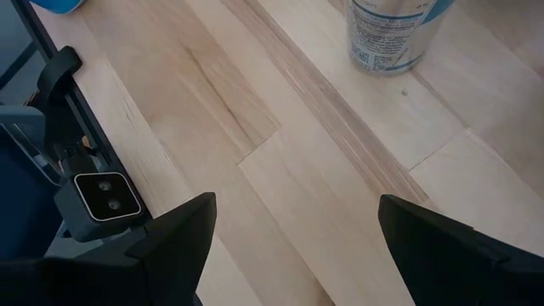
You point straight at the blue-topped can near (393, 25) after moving 4cm right and 7cm up.
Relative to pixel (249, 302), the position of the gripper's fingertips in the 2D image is higher.
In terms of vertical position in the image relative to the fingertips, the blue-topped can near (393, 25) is further up.
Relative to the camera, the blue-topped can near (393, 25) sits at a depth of 13cm.
